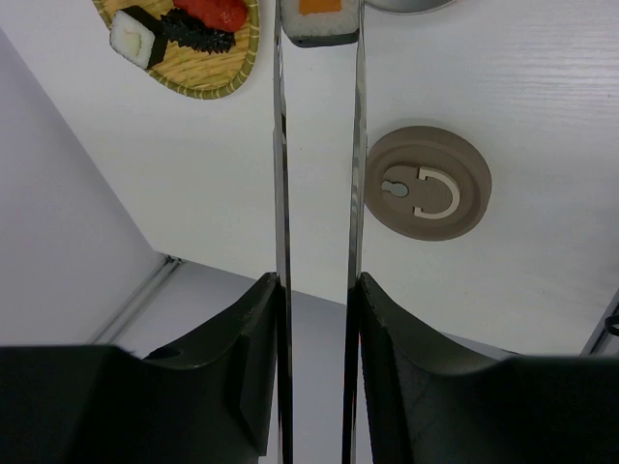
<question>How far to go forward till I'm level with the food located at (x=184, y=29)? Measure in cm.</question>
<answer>24.7 cm along the approach axis.</answer>
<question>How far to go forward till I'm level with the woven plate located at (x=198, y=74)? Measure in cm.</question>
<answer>26.5 cm along the approach axis.</answer>
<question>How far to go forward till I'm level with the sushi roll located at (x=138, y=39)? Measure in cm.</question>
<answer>26.6 cm along the approach axis.</answer>
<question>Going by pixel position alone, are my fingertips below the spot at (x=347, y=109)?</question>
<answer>Yes.</answer>
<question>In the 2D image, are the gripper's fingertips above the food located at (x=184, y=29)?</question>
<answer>No.</answer>
